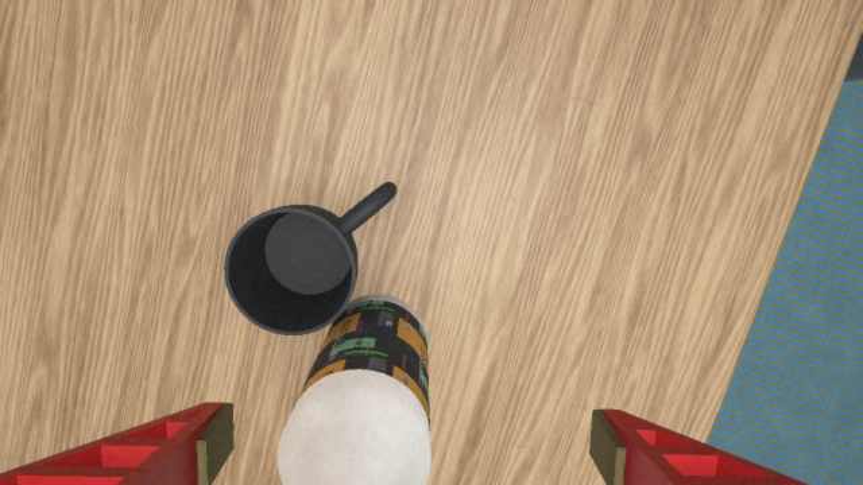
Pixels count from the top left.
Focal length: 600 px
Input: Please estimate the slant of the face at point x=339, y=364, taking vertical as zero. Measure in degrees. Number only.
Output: 0
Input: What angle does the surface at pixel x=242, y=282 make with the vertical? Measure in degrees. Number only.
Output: 4
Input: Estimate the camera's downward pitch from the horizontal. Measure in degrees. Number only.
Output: 79
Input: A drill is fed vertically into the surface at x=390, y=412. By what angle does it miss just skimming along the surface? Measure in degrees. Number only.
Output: 26
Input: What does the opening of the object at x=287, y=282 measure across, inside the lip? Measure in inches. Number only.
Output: 3
